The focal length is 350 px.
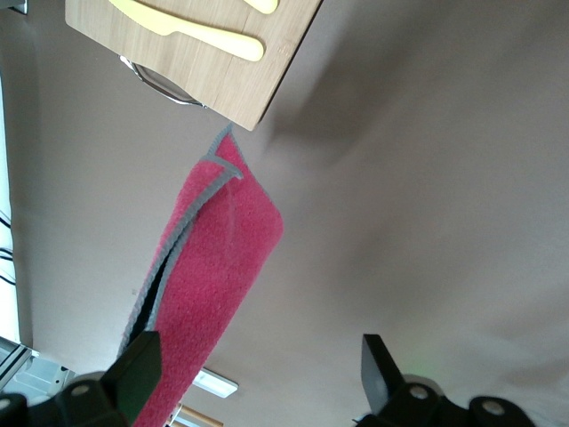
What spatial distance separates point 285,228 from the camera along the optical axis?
1.689 ft

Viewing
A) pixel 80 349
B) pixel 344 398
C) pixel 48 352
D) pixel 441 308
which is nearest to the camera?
pixel 441 308

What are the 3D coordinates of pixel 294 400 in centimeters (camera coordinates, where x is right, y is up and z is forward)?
(2.1, -49.0, 90.2)

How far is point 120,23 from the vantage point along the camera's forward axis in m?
0.368

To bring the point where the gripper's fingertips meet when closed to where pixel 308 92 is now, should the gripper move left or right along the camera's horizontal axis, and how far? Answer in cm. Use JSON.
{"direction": "right", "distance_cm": 3.5}

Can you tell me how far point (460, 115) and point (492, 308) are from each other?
326mm

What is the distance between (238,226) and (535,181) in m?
0.360

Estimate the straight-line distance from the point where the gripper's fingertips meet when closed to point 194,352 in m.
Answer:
0.040

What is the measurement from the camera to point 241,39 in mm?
344

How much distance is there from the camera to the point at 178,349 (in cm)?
17.0

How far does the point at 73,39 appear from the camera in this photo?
0.404 metres

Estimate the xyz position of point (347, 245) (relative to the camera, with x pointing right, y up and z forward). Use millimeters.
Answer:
(89, -46, 510)

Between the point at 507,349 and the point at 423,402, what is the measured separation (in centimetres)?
60.6

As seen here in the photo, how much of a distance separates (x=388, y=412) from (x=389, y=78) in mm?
332

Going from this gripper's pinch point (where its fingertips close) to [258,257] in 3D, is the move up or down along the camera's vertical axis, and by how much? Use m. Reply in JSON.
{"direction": "up", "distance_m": 0.034}

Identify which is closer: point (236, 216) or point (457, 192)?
point (236, 216)

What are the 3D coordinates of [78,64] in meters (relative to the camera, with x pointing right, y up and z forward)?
(-0.258, 0.186, 0.422)

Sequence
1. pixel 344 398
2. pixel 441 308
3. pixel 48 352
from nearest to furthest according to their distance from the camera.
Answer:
pixel 441 308, pixel 344 398, pixel 48 352

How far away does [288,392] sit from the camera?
87.9 cm

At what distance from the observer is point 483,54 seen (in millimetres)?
321

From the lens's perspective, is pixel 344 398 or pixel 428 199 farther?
pixel 344 398

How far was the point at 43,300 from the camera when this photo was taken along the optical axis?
0.867 meters

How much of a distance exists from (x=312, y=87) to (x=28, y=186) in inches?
21.07

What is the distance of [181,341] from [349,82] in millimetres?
305

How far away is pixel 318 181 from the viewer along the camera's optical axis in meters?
0.452

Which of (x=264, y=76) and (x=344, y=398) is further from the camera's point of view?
(x=344, y=398)

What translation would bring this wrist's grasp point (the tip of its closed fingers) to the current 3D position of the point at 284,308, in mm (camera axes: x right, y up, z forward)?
(7, -115, 481)
